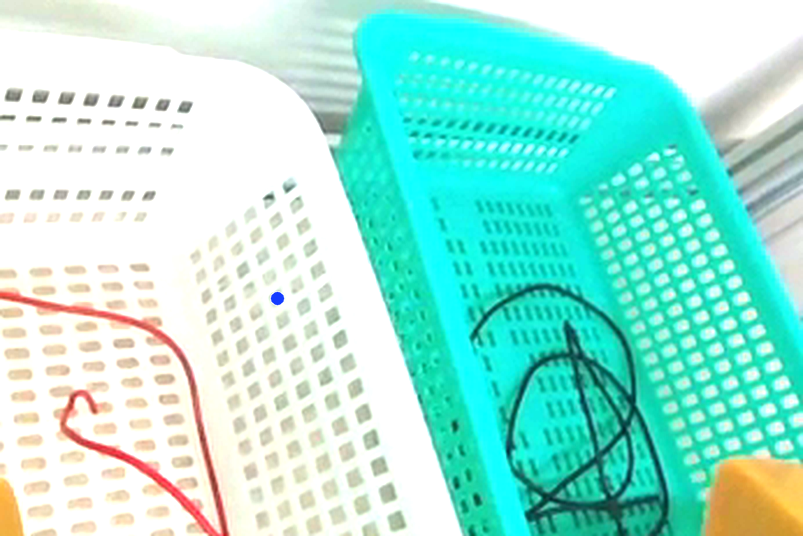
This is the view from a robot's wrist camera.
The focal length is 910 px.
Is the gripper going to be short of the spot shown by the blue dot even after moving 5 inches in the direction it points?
Yes.

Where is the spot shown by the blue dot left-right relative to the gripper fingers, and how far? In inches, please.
Left 1.3 inches.

